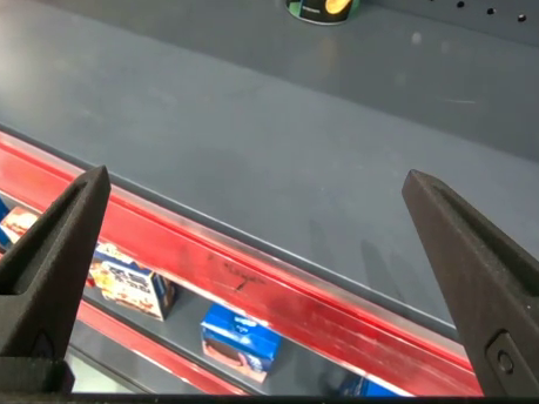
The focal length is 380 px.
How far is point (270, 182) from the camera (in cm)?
25.3
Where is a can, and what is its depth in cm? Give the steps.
Position in the image: (321, 0)
Opposite edges: (287, 2), (358, 2)
Apparent span = 358 - 287 = 71 px
Real span ≈ 7.0 cm
Distance from the camera = focal length * real span / apparent span = 380 * 7.0 / 71 = 37.5 cm
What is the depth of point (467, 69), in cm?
32.5
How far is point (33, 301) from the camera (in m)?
0.07
